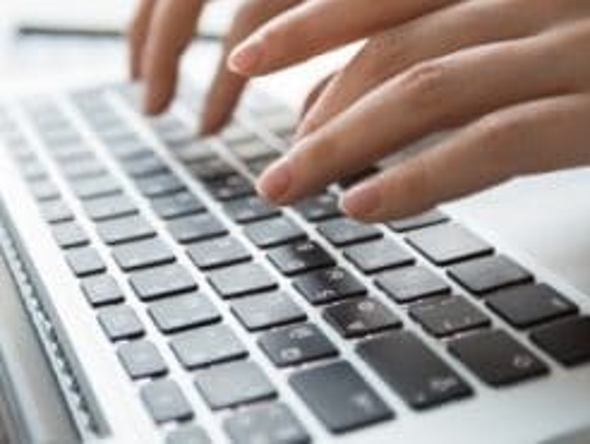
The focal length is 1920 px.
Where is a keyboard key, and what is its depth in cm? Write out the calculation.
Pixel: (497, 358)
Endpoints: (452, 344), (545, 373)
Size in pixels = sqrt((545 - 452)**2 + (373 - 344)**2) = 97 px
Real size ~ 1.9 cm
Distance = focal length * real size / size in pixels = 1920 * 1.9 / 97 = 37.6 cm
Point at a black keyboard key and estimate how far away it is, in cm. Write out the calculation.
Pixel: (413, 370)
Endpoints: (363, 342), (464, 397)
Size in pixels = sqrt((464 - 363)**2 + (397 - 342)**2) = 115 px
Real size ~ 2.2 cm
Distance = focal length * real size / size in pixels = 1920 * 2.2 / 115 = 36.7 cm
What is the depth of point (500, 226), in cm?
43.4
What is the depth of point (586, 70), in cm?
41.0
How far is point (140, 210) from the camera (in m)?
0.464
